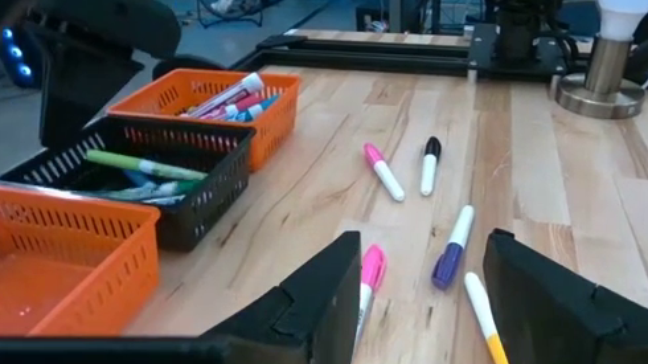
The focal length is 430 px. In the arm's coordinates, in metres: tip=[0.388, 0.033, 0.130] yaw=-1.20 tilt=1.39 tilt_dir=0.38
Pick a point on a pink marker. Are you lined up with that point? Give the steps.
Pink marker: pixel (376, 160)
Where the gripper would land if it went straight down: below the picture
Error right in the picture ≈ -0.027 m
Error up in the picture ≈ 0.262 m
Picture right, in the arm's axes = (cos(yaw), sin(yaw)) = (cos(-1.20), sin(-1.20)) = (0.362, -0.932)
Picture up, in the arm's axes = (-sin(yaw), cos(yaw)) = (0.932, 0.362)
Move = error right * picture right + error up * picture up = -0.027 * (0.362, -0.932) + 0.262 * (0.932, 0.362) = (0.234, 0.120) m
Goal = tip + move = (0.388, 0.033) + (0.234, 0.120) = (0.622, 0.153) m
Length of the move = sqrt(0.234^2 + 0.120^2) = 0.263 m
Lined up (within 0.02 m)? 0.263 >= 0.02, so no
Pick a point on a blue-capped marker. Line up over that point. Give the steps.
Blue-capped marker: pixel (443, 274)
Where the gripper would land if it went straight down: below the picture
Error right in the picture ≈ 0.018 m
Error up in the picture ≈ 0.122 m
Picture right, in the arm's axes = (cos(yaw), sin(yaw)) = (cos(-1.20), sin(-1.20)) = (0.362, -0.932)
Picture up, in the arm's axes = (-sin(yaw), cos(yaw)) = (0.932, 0.362)
Move = error right * picture right + error up * picture up = 0.018 * (0.362, -0.932) + 0.122 * (0.932, 0.362) = (0.120, 0.027) m
Goal = tip + move = (0.388, 0.033) + (0.120, 0.027) = (0.508, 0.060) m
Length of the move = sqrt(0.120^2 + 0.027^2) = 0.123 m
Lined up before the move (within 0.02 m)? 0.123 >= 0.02, so no
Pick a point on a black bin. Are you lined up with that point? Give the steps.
Black bin: pixel (202, 147)
Where the gripper would land if it went straight down: below the picture
Error right in the picture ≈ -0.175 m
Error up in the picture ≈ 0.250 m
Picture right, in the arm's axes = (cos(yaw), sin(yaw)) = (cos(-1.20), sin(-1.20)) = (0.362, -0.932)
Picture up, in the arm's axes = (-sin(yaw), cos(yaw)) = (0.932, 0.362)
Move = error right * picture right + error up * picture up = -0.175 * (0.362, -0.932) + 0.250 * (0.932, 0.362) = (0.170, 0.254) m
Goal = tip + move = (0.388, 0.033) + (0.170, 0.254) = (0.558, 0.287) m
Length of the move = sqrt(0.170^2 + 0.254^2) = 0.306 m
Lined up (within 0.02 m)? 0.306 >= 0.02, so no
